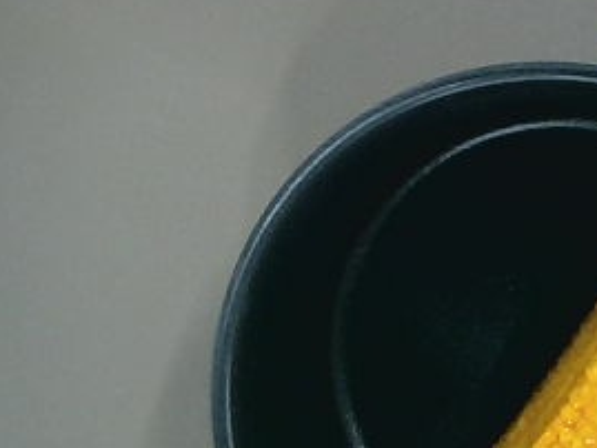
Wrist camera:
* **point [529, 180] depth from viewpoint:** 33 centimeters.
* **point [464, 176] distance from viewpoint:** 34 centimeters.
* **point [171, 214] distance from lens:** 38 centimeters.
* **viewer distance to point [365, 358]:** 35 centimeters.
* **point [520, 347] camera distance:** 34 centimeters.
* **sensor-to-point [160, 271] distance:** 38 centimeters.
